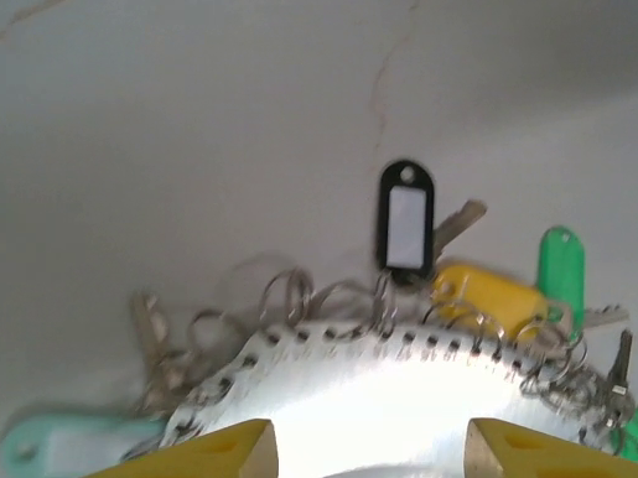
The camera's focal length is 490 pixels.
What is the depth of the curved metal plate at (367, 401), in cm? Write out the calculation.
True size ≈ 12.7 cm
Edges: (170, 421), (521, 382)
Apparent size = sqrt((521 - 170)^2 + (421 - 382)^2) = 353 px
Distance = focal length * true size / apparent size = 490 * 12.7 / 353 = 17.6 cm
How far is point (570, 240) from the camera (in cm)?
21.0
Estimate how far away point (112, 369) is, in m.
0.149
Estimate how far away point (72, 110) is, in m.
0.151
